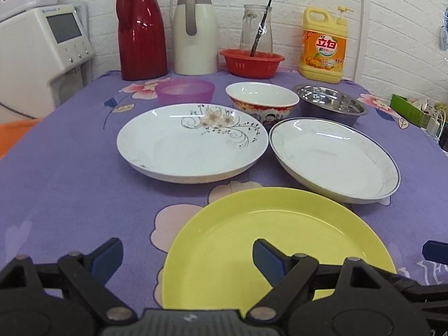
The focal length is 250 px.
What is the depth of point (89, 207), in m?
0.23
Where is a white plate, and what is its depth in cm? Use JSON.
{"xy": [185, 142], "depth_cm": 31.6}
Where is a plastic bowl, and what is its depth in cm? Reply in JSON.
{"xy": [204, 93], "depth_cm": 35.7}
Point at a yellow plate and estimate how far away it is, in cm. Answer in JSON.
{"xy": [209, 270], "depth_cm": 17.3}
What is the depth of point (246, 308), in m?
0.15
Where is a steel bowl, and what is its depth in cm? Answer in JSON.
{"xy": [337, 104], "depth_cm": 38.4}
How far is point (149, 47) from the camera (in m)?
0.58
